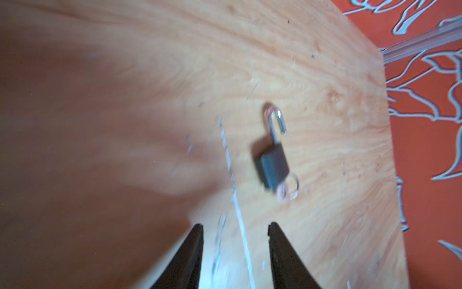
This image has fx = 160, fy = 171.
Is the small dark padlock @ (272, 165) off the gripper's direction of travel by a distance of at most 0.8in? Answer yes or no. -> No
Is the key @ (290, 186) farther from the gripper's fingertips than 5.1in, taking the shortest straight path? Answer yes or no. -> No
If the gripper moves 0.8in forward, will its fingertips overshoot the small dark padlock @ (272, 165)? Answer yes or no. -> No
